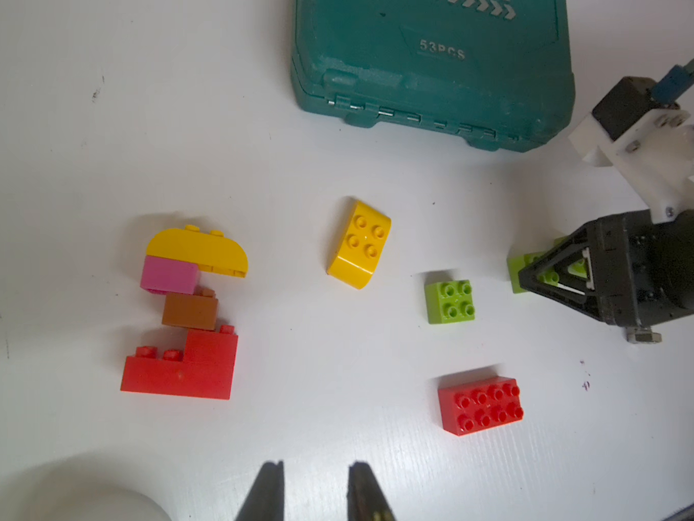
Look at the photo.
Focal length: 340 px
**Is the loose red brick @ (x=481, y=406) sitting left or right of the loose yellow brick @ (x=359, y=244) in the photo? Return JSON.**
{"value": "right"}

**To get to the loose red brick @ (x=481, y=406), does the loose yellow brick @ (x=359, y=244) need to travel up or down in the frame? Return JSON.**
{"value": "down"}

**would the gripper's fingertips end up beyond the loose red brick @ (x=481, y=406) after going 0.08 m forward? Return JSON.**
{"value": false}

